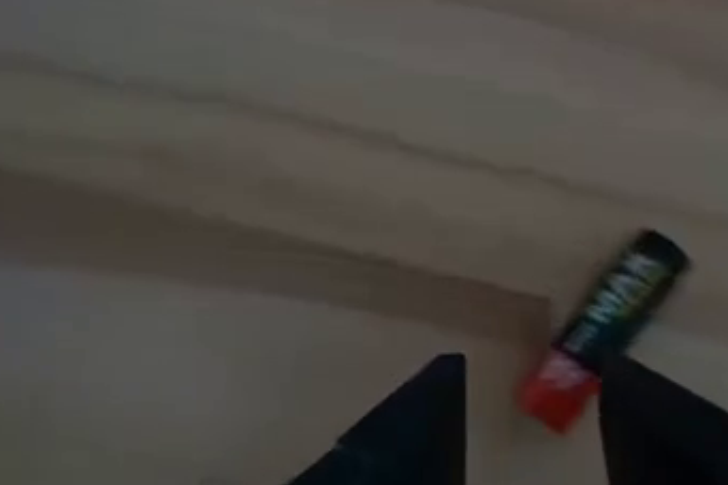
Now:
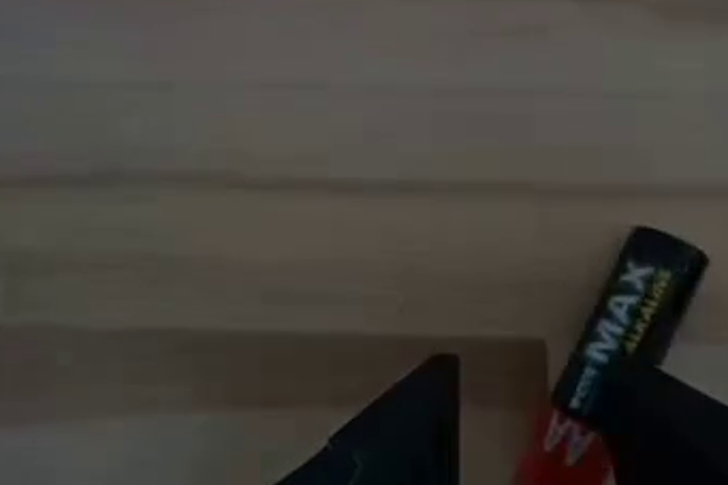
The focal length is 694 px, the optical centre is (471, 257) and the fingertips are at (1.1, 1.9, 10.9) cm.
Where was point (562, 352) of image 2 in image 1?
[565, 309]
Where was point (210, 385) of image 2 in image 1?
[288, 279]
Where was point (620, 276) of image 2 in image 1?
[623, 261]
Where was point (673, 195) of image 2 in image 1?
[669, 207]
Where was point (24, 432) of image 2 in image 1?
[135, 284]
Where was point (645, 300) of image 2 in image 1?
[641, 283]
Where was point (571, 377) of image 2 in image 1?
[570, 327]
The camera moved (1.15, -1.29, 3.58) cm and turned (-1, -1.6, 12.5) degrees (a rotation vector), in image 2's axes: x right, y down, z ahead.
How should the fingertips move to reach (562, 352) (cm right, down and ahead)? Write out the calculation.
Match in image 1: (565, 309)
Lens distortion: small
Corrected for the turn = (565, 309) rotated by (1, 1.6, -12.5) degrees = (592, 273)
Disparity in y = 273 - 352 = -79 px
Pixels from centre = 273 - 257 = 16 px
Depth = (focal length * move down - pixels from centre * move ahead) / disparity = (694 * (-1.29) - 16 * 3.58) / (-79) = (-895.26 - 57.28) / (-79) = -952.54 / (-79) = 12.1 cm
Right of the camera = (x - centre x) * depth / focal length = (562 - 471) * 12.1 / 694 = 1.6 cm
Down from the camera = (y - centre y) * depth / focal length = (352 - 257) * 12.1 / 694 = 1.7 cm
Offset = (right, down, depth) - fingertips = (1.6, 1.7, 12.1) - (1.1, 1.9, 10.9) = (0.5, -0.2, 1.2) cm
Between the fingers? maybe
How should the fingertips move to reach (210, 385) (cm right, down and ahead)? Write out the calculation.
Match in image 1: (288, 279)
Lens distortion: small
Corrected for the turn = (288, 279) rotated by (1, 1.6, -12.5) degrees = (316, 304)
Disparity in x = 316 - 210 = 106 px
Pixels from centre = 316 - 471 = -155 px
Depth = (focal length * move right - pixels from centre * move ahead) / disparity = (694 * 1.15 - (-155) * 3.58) / 106 = (798.1 - (-554.9)) / 106 = 1353 / 106 = 12.8 cm
Right of the camera = (x - centre x) * depth / focal length = (210 - 471) * 12.8 / 694 = -4.8 cm
Down from the camera = (y - centre y) * depth / focal length = (385 - 257) * 12.8 / 694 = 2.4 cm
Offset = (right, down, depth) - fingertips = (-4.8, 2.4, 12.8) - (1.1, 1.9, 10.9) = (-5.9, 0.5, 1.9) cm
Between the fingers? no
